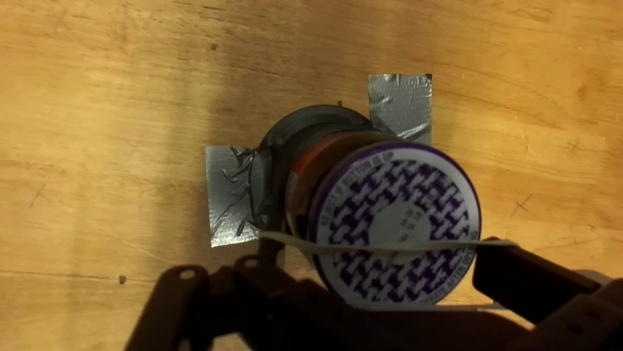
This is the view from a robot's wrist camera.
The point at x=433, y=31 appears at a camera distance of 0.261 m.
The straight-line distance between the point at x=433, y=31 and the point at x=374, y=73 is 0.054 m.
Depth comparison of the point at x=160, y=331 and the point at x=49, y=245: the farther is the point at x=49, y=245.
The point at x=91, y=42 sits 0.224 m from the camera.
